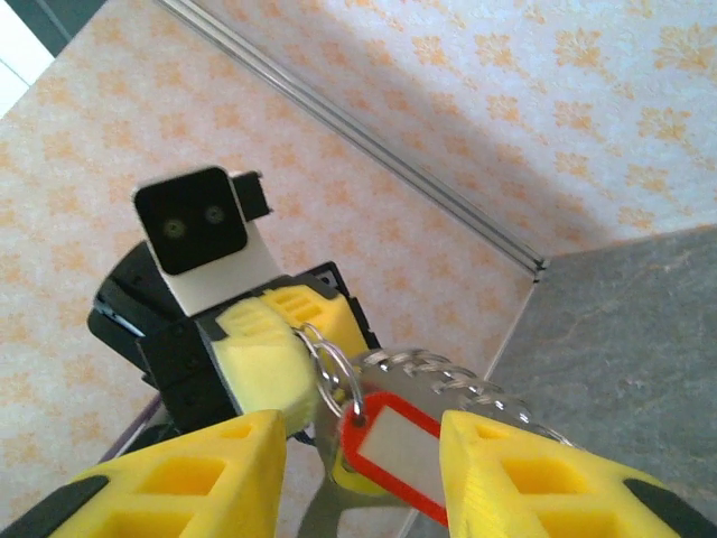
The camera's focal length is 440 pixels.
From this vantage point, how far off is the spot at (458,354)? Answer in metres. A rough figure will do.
0.86 m

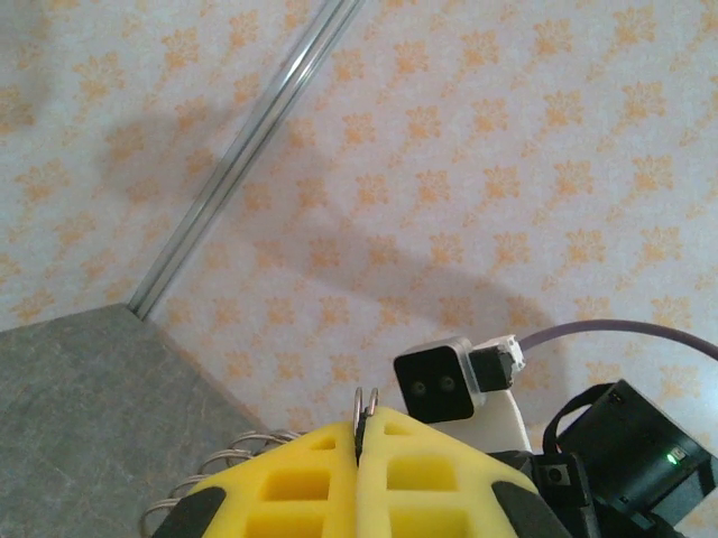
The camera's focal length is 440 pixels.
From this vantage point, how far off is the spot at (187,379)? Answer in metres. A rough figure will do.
0.69 m

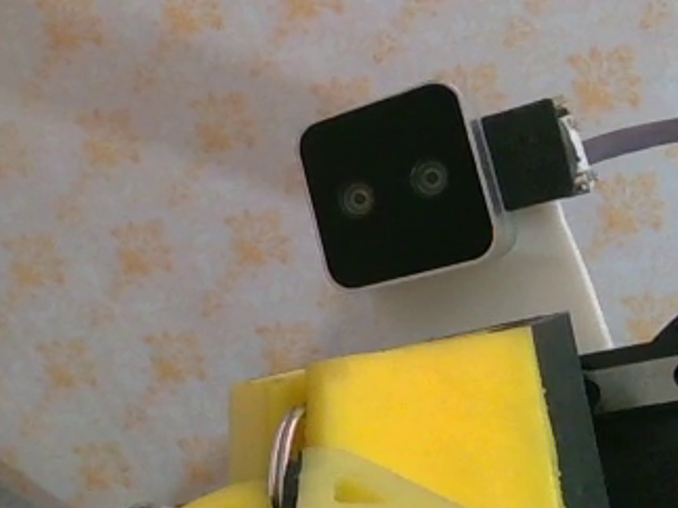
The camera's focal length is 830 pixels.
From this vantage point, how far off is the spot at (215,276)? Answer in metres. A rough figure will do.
0.66 m

